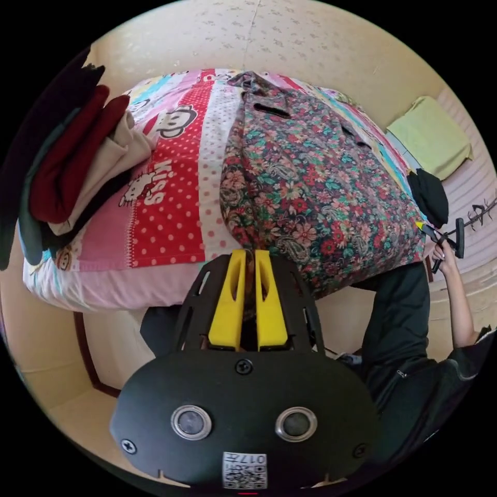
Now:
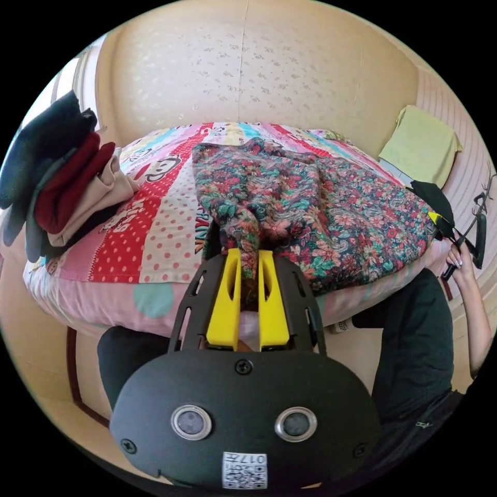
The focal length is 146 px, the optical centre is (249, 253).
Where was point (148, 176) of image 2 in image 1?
[162, 132]
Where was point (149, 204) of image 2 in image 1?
[181, 168]
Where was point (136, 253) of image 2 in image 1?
[191, 229]
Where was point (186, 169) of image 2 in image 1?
[209, 125]
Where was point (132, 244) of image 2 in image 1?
[181, 217]
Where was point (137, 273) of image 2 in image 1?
[200, 250]
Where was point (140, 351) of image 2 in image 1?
hidden
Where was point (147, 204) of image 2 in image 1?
[178, 167]
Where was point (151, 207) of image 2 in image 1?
[186, 172]
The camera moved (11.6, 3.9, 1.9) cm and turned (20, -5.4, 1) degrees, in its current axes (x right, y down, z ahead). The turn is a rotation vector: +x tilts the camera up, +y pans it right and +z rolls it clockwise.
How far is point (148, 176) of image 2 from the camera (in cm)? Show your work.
Match in image 1: (162, 132)
Lens distortion: too large to triangulate
Depth by eye: about 37.2 cm
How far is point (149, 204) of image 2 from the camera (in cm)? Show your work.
Match in image 1: (181, 168)
Lens distortion: too large to triangulate
Depth by eye: about 27.2 cm
